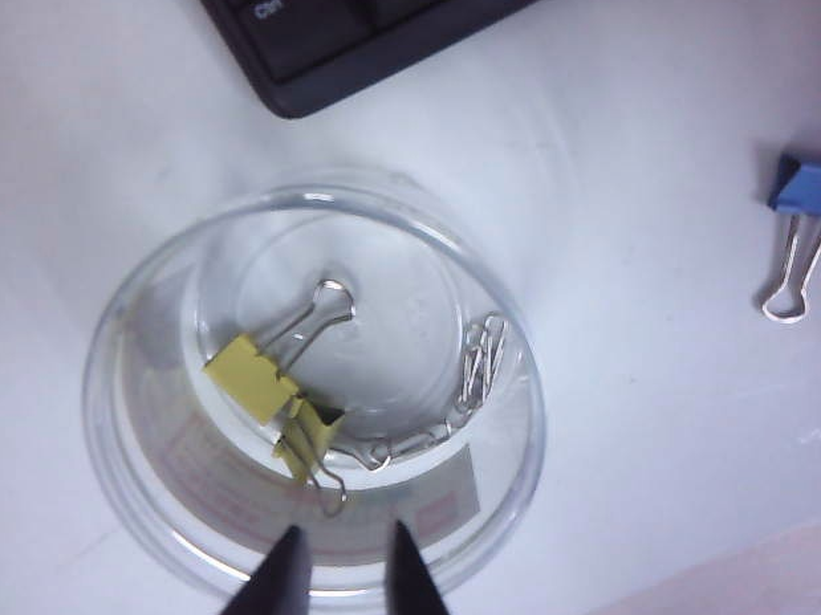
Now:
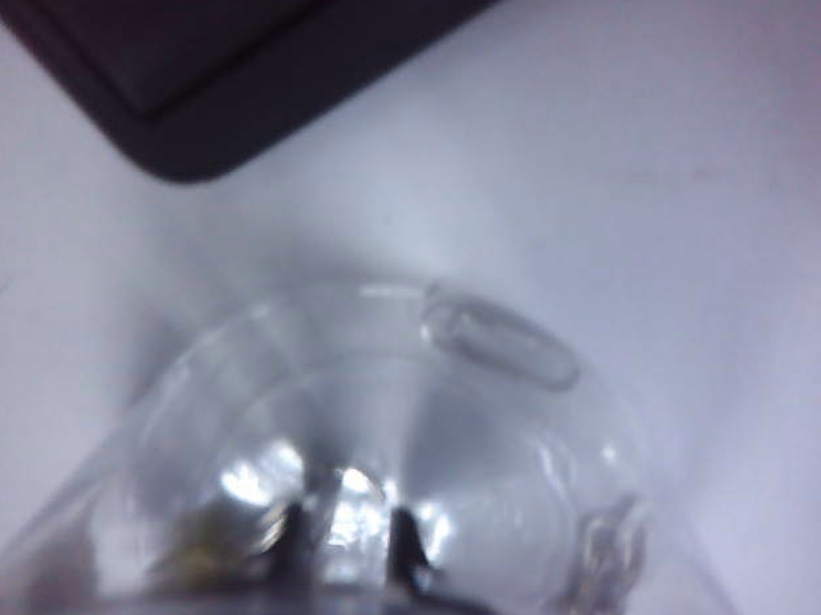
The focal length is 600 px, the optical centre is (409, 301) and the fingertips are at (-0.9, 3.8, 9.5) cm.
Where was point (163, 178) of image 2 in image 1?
[278, 115]
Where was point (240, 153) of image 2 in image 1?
[318, 105]
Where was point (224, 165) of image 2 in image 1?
[309, 111]
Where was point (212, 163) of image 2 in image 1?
[303, 109]
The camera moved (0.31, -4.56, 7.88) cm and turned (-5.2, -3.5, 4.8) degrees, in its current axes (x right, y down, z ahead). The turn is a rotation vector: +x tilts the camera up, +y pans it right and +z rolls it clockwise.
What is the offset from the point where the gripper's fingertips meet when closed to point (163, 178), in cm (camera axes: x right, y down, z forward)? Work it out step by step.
Same point in image 1: (278, 115)
Lens distortion: small
Corrected for the turn = (278, 115) rotated by (5.2, 3.5, -4.8) degrees = (295, 67)
Parallax in x = 295 - 163 = 132 px
Pixels from centre = 295 - 409 = -114 px
Depth = (focal length * move right - pixels from centre * move ahead) / parallax = (600 * 0.31 - (-114) * 7.88) / 132 = (186 - (-898.32)) / 132 = 1084.32 / 132 = 8.2 cm
Right of the camera = (x - centre x) * depth / focal length = (163 - 409) * 8.2 / 600 = -3.4 cm
Down from the camera = (y - centre y) * depth / focal length = (178 - 301) * 8.2 / 600 = -1.7 cm
Offset = (right, down, depth) - fingertips = (-3.4, -1.7, 8.2) - (-0.9, 3.8, 9.5) = (-2.5, -5.5, -1.3) cm
If I closed now, would that point be between the fingertips? no
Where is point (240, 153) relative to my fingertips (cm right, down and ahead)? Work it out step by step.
Same point in image 1: (318, 105)
Lens distortion: small
Corrected for the turn = (318, 105) rotated by (5.2, 3.5, -4.8) degrees = (334, 52)
Parallax in y = 52 - 153 = -101 px
Pixels from centre = 52 - 301 = -249 px
Depth = (focal length * move down - pixels from centre * move ahead) / parallax = (600 * (-4.56) - (-249) * 7.88) / (-101) = (-2736 - (-1962.12)) / (-101) = -773.88 / (-101) = 7.7 cm
Right of the camera = (x - centre x) * depth / focal length = (240 - 409) * 7.7 / 600 = -2.2 cm
Down from the camera = (y - centre y) * depth / focal length = (153 - 301) * 7.7 / 600 = -1.9 cm
Offset = (right, down, depth) - fingertips = (-2.2, -1.9, 7.7) - (-0.9, 3.8, 9.5) = (-1.3, -5.7, -1.8) cm
If I closed now, would that point be between the fingertips? no
